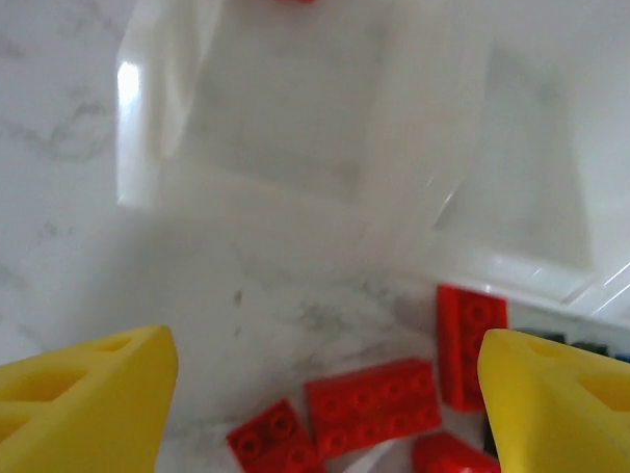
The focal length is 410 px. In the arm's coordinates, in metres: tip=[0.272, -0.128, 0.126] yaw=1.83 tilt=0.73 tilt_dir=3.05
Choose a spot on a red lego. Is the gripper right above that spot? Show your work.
Red lego: pixel (365, 408)
Where the gripper would land: (261, 314)
Gap right in the picture ≈ 0.046 m
Gap up in the picture ≈ -0.041 m
Picture right, in the arm's axes = (cos(yaw), sin(yaw)) = (cos(1.83), sin(1.83)) = (-0.256, 0.967)
Picture up, in the arm's axes = (-sin(yaw), cos(yaw)) = (-0.967, -0.256)
Move = gap right · picture right + gap up · picture up = 0.046 · (-0.256, 0.967) + (-0.041) · (-0.967, -0.256) = (0.028, 0.055) m
Goal = tip + move = (0.272, -0.128) + (0.028, 0.055) = (0.300, -0.073) m
Length of the move = √(0.028² + 0.055²) = 0.062 m
Lined up (within 0.02 m)? 0.062 ≥ 0.02, so no
